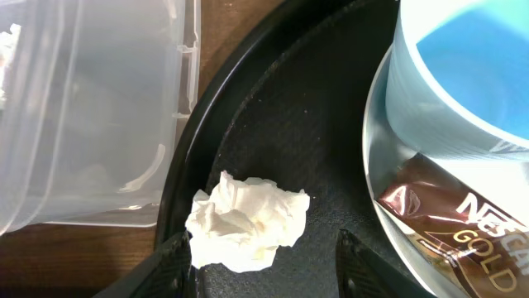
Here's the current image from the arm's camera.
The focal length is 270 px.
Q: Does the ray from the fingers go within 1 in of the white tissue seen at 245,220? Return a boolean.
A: true
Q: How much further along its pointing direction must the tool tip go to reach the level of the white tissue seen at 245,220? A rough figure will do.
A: Approx. 1 in.
